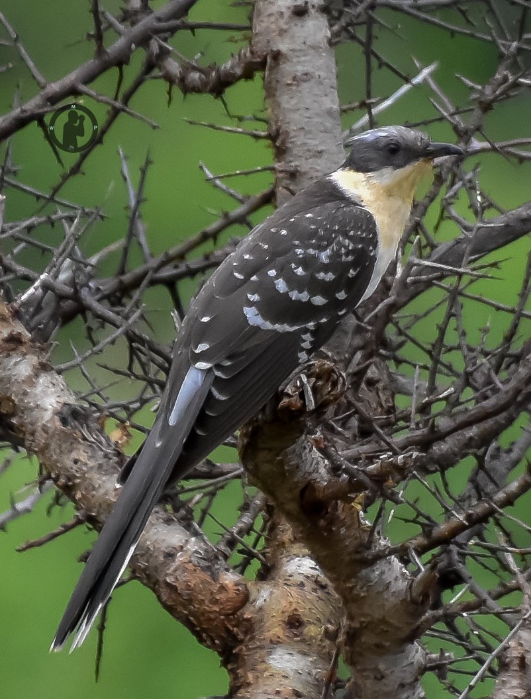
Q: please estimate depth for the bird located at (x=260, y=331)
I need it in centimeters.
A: Around 71.9 centimeters
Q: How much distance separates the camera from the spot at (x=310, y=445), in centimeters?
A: Around 64.0 centimeters
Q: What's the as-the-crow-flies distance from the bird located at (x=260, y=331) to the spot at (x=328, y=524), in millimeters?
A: Around 126 millimeters
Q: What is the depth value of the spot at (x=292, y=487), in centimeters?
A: Around 63.8 centimeters
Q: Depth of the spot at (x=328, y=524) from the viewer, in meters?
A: Around 0.642 meters
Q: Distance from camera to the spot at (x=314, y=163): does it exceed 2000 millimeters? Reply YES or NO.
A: NO
